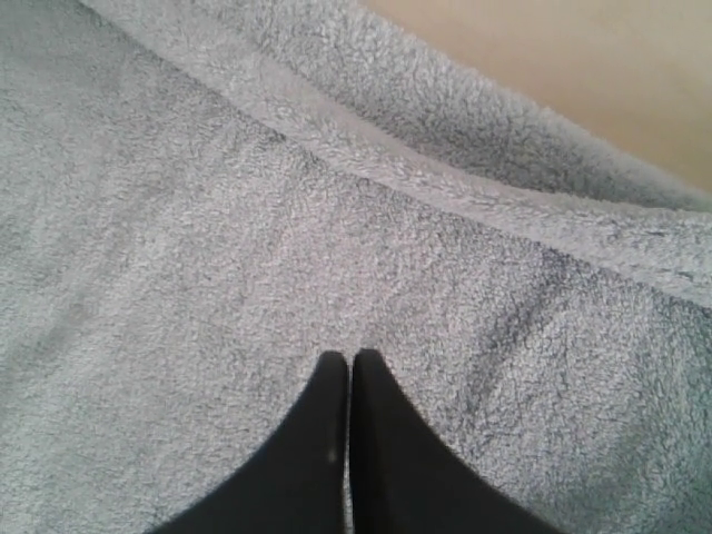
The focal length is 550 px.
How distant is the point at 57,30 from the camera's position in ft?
0.697

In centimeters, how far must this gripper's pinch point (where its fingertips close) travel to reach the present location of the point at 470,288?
6.1

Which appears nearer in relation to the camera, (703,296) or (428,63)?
(703,296)

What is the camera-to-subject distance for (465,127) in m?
0.174

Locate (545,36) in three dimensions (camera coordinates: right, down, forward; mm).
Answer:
(61, -66, 176)

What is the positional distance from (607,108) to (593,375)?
0.263 feet

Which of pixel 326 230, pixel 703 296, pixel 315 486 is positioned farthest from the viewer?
pixel 326 230

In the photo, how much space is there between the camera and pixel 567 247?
152mm

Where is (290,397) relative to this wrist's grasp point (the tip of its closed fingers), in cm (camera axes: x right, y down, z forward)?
(-1.9, 1.7, 5.1)

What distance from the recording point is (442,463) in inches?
2.96

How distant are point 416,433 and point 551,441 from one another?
0.089m

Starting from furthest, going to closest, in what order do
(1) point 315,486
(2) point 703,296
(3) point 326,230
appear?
1. (3) point 326,230
2. (2) point 703,296
3. (1) point 315,486

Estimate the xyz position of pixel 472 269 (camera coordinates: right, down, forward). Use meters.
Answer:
(0.036, 0.008, 0.167)

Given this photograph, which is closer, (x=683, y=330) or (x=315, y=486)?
(x=315, y=486)

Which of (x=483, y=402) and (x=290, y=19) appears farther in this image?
(x=290, y=19)

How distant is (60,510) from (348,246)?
12.6 centimetres

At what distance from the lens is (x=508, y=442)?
0.513 ft

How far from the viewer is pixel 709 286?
0.140 meters

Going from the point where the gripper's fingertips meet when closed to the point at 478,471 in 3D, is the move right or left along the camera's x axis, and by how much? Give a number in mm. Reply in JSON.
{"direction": "right", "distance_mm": 36}

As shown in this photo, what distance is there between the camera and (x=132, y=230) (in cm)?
19.2

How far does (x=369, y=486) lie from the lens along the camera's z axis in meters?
0.073

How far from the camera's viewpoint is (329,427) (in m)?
0.084

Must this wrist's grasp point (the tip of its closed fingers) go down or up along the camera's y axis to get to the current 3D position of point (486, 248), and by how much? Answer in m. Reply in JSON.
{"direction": "up", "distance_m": 0.030}

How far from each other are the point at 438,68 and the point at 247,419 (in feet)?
0.419

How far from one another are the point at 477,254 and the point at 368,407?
88 millimetres

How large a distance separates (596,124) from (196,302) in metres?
0.139

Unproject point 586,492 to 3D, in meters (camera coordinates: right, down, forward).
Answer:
(0.063, 0.068, 0.150)
